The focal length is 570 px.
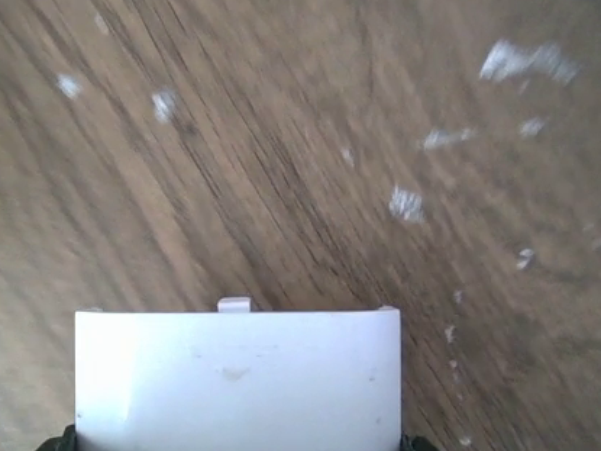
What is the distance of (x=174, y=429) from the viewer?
0.278 ft

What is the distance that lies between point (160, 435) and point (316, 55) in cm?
9.8

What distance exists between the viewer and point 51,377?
0.127m

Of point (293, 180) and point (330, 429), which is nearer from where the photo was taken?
point (330, 429)

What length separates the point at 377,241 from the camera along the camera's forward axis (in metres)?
0.138

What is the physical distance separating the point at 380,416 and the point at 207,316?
0.101 feet

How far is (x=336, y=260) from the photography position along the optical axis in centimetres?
13.6

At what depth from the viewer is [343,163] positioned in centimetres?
14.0

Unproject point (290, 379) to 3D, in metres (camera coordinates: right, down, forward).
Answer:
(-0.002, 0.024, 0.085)

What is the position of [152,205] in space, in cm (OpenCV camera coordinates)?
(-3.6, -0.5, 13.4)

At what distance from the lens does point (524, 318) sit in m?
0.138

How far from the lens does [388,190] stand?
0.140 metres

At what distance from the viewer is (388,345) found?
8.8 cm

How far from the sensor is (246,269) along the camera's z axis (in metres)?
0.134

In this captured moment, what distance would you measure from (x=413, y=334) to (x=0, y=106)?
0.375ft

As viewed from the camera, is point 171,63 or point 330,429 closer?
point 330,429

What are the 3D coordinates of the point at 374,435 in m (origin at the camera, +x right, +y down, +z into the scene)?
(0.011, 0.033, 0.086)

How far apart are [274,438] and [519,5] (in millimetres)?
123

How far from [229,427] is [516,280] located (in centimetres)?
8.5

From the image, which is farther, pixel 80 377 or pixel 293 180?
pixel 293 180

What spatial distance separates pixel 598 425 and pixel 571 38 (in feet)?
0.310
